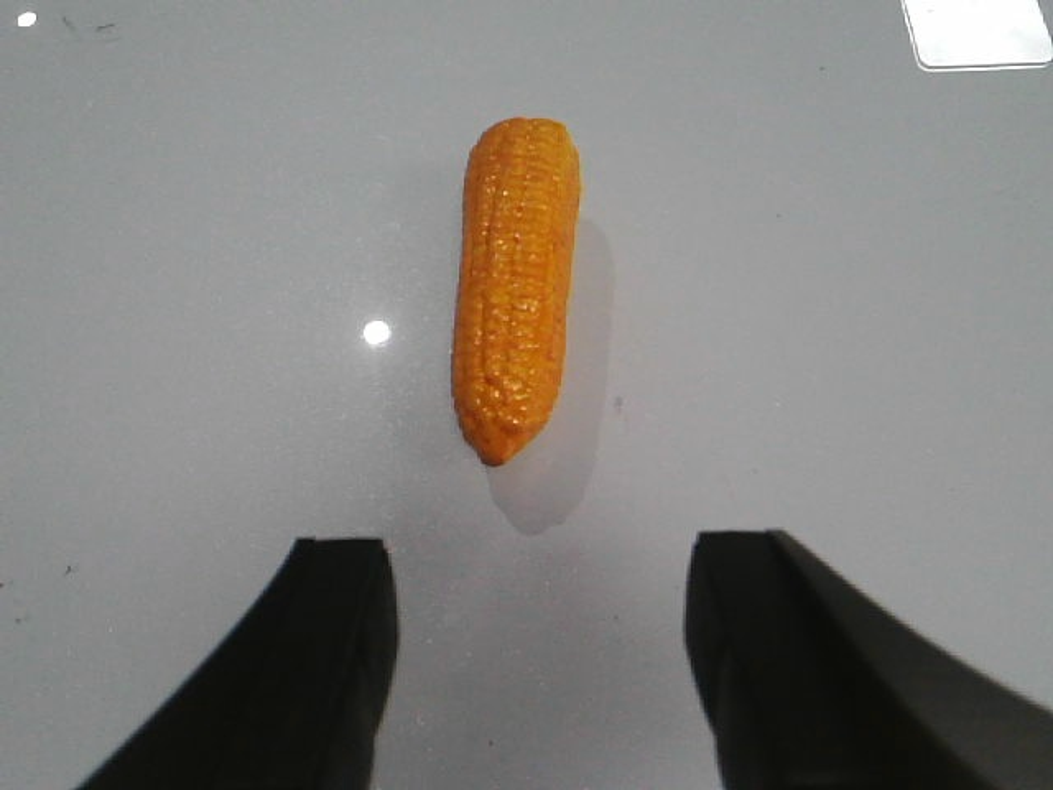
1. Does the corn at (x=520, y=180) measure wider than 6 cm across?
No.
